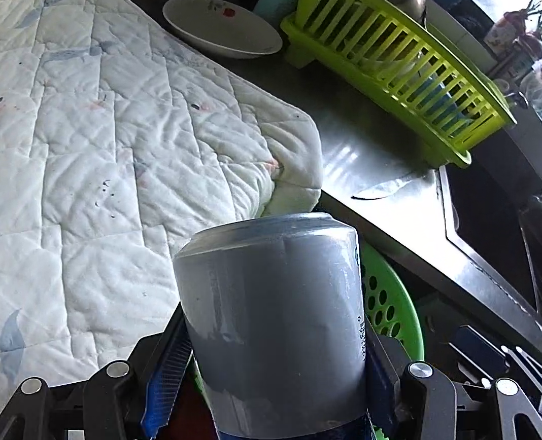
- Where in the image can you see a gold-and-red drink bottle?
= gold-and-red drink bottle not visible
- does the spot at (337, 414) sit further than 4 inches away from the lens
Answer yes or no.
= no
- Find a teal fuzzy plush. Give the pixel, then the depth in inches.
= no teal fuzzy plush in this image
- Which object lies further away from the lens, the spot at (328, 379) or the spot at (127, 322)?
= spot at (127, 322)
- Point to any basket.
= (388, 302)
